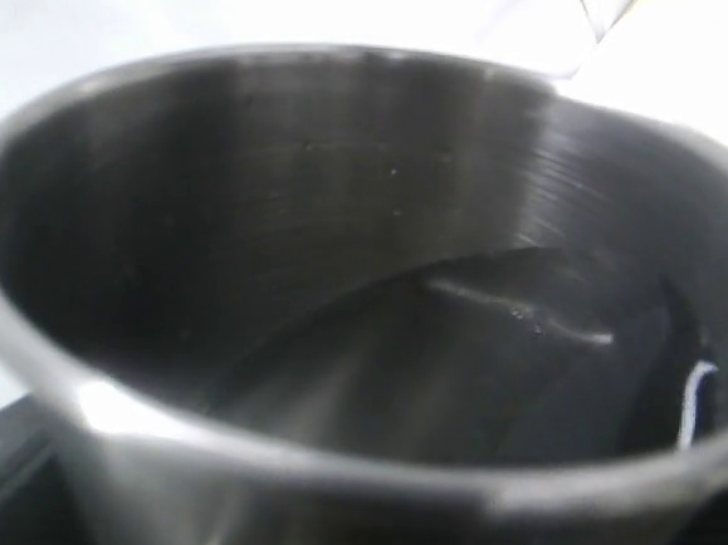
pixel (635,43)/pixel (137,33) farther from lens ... Pixel (635,43)
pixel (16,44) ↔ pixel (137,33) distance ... 66 mm
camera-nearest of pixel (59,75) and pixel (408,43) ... Pixel (59,75)
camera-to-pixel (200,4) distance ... 386 mm
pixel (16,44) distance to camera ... 321 mm
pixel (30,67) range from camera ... 326 mm
